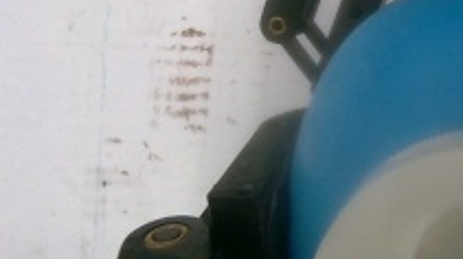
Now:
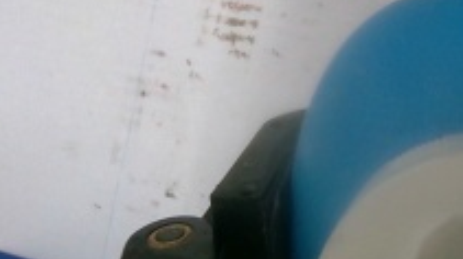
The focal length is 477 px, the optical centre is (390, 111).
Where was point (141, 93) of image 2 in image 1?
[102, 183]
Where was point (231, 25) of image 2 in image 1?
[182, 100]
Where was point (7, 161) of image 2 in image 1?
out of view
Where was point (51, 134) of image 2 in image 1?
[16, 241]
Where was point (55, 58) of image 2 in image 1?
[10, 162]
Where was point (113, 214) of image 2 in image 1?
out of view
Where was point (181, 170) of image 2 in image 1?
hidden
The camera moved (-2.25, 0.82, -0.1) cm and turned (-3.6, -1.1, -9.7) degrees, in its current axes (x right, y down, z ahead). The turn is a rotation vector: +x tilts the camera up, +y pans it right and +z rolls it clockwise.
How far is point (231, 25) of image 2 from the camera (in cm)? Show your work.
Same point in image 1: (182, 100)
Lens distortion: small
Corrected for the turn = (182, 100) rotated by (3.6, 1.1, 9.7) degrees = (199, 36)
Shift in x = 199 - 231 = -32 px
Pixels from centre = 199 - 390 = -191 px
Depth = (focal length × move right - pixels from centre × move ahead) / shift = (477 × (-2.25) - (-191) × (-0.1)) / (-32) = (-1073.25 - 19.1) / (-32) = -1092.35 / (-32) = 34.1 cm
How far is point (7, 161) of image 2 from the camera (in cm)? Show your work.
Same point in image 1: out of view, so can't triangulate
Depth by eye ≈ 35.6 cm
